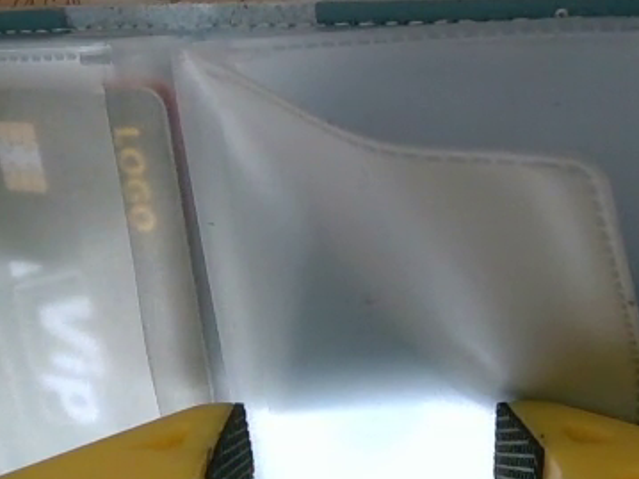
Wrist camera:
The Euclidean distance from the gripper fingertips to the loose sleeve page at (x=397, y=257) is 2.7 centimetres.
